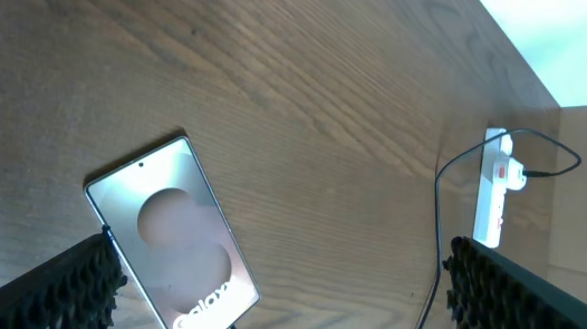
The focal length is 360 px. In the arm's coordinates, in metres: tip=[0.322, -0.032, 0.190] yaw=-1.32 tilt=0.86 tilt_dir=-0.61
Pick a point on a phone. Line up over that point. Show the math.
Phone: pixel (153, 200)
Where the gripper would land: (99, 190)
Gap right in the image: about 0.035 m
Gap up in the image: about -0.008 m
Image right, in the arm's axes = (cos(yaw), sin(yaw)) = (cos(-1.32), sin(-1.32)) = (0.248, -0.969)
Image up, in the arm's axes = (-sin(yaw), cos(yaw)) = (0.969, 0.248)
Move = gap right * image right + gap up * image up = 0.035 * (0.248, -0.969) + (-0.008) * (0.969, 0.248) = (0.001, -0.036) m
Goal = tip + move = (0.322, -0.032) + (0.001, -0.036) = (0.323, -0.068) m
Distance to move = sqrt(0.001^2 + (-0.036)^2) = 0.036 m
Lined up to begin with (within 0.02 m)? 0.036 >= 0.02, so no
